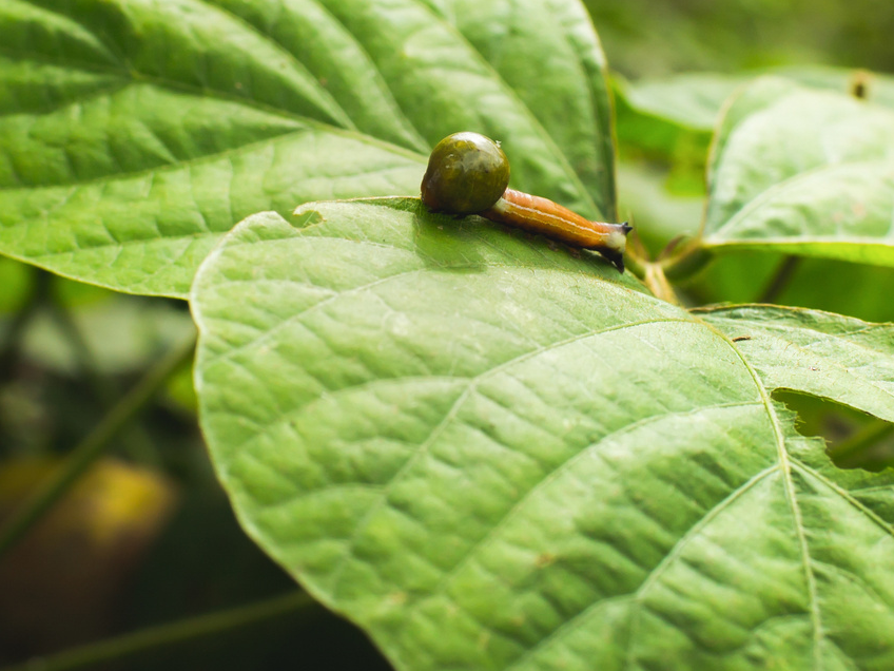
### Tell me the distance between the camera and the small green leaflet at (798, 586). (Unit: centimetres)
About 12.1 cm.

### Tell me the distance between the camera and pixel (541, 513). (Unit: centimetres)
About 11.8 cm.

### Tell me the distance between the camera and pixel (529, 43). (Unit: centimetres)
About 17.0 cm.

